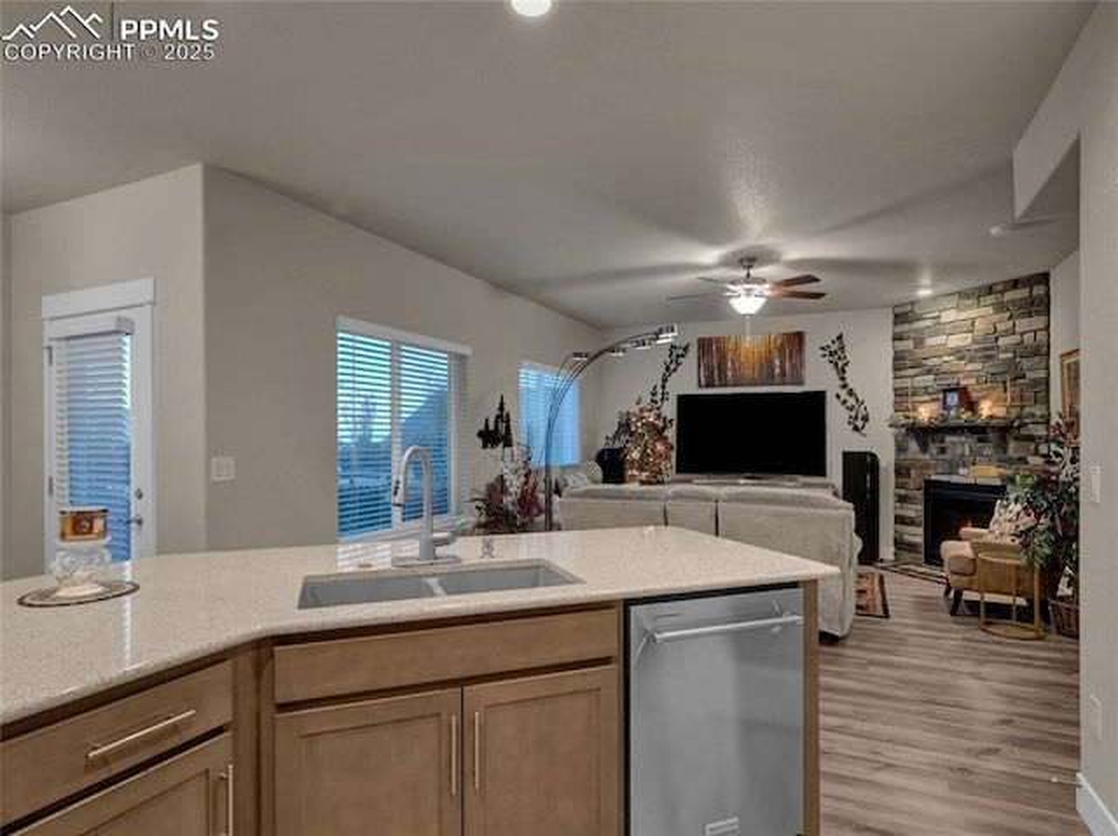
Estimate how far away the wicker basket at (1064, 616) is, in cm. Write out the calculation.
Edge pixels: (1067, 598), (1067, 637)
Real size ≈ 26.0 cm
Size in the image = 637 − 598 = 39 px
Focal length ≈ 620 px
Depth = focal length × real size ÷ size in the image = 620 × 26.0 ÷ 39 = 413.3 cm
